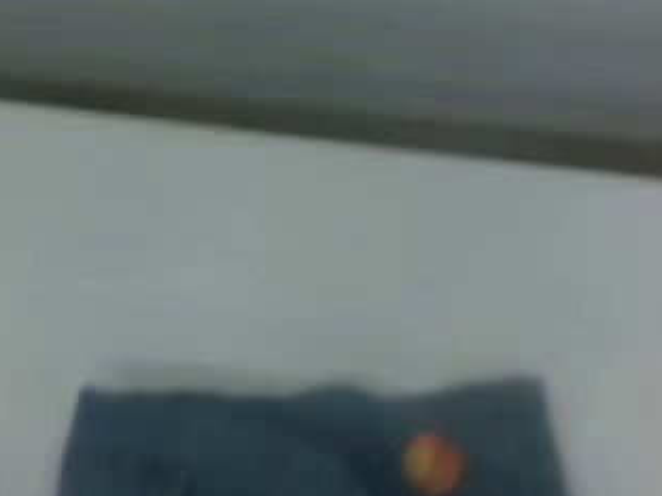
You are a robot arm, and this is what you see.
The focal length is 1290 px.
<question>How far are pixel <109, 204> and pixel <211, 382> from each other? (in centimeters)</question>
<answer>They're about 12.3 centimeters apart.</answer>
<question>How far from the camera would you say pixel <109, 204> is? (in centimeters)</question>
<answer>It's about 69.8 centimeters away.</answer>
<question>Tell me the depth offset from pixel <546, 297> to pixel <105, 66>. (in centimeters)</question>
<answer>by 17.2 centimeters</answer>
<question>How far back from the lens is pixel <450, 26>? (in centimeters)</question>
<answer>69.4 centimeters.</answer>
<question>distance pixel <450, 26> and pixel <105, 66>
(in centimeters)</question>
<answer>approx 23.1 centimeters</answer>
